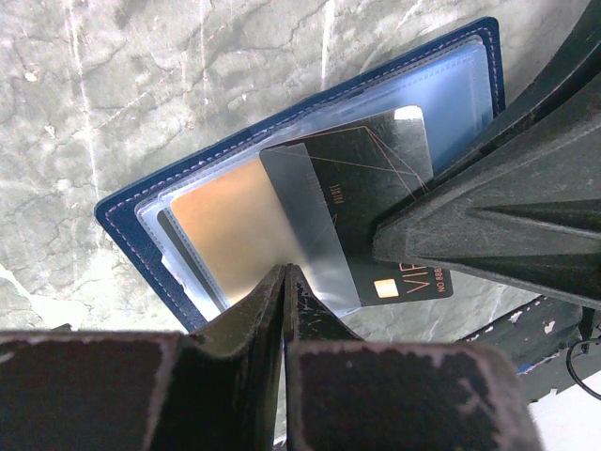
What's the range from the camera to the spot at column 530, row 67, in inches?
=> Close to 6.1 inches.
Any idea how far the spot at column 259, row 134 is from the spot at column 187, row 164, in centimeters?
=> ~2.7 centimeters
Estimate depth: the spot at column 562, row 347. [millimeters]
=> The camera is 265 millimeters from the spot at column 562, row 347.
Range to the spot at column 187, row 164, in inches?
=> Around 4.9 inches.
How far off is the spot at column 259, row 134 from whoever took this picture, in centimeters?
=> Estimated at 12.8 centimeters.
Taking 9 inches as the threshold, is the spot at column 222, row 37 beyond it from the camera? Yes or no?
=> No.
